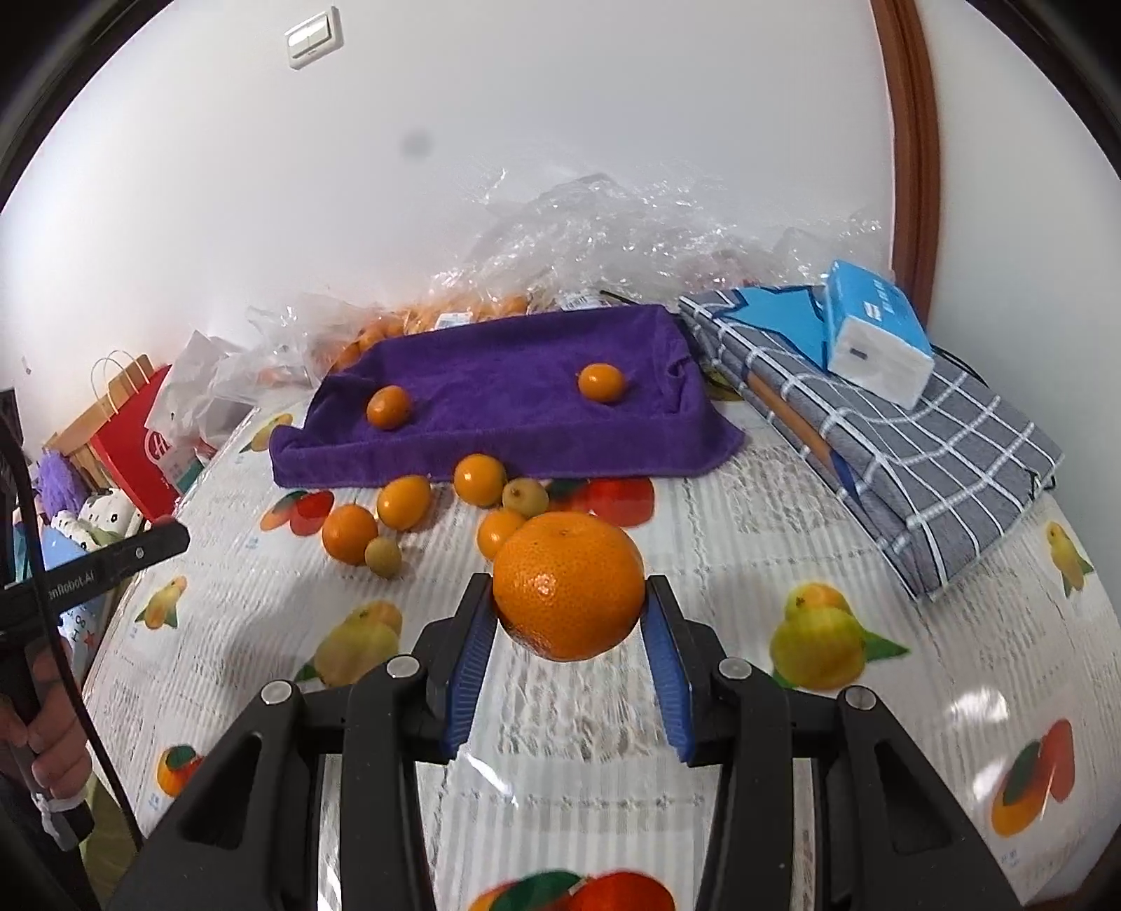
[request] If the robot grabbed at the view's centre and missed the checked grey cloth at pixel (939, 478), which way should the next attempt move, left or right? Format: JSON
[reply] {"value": "right"}
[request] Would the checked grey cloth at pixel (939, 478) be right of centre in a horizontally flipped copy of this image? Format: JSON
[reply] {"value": "no"}
